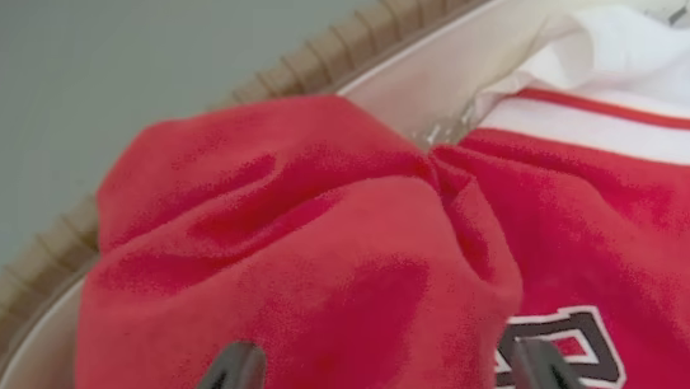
In this picture, how far from the camera is pixel (332, 337)?
10.2 cm
Please compute the straight-line distance between pixel (411, 41) and the red fabric near (311, 244).
6.7 cm
what depth is pixel (411, 41) at
15.4 cm
Guess how far pixel (9, 40) is from the lens.
33.7 cm
How do pixel (356, 81) and the red fabric near (311, 244) compare, which is closer to the camera?
the red fabric near (311, 244)
Let me know the depth of pixel (397, 9).
14.8 cm
Depth reading at pixel (455, 158)?
17.5 cm
Estimate the distance that separates pixel (547, 168) and pixel (332, 337).
9.6 cm
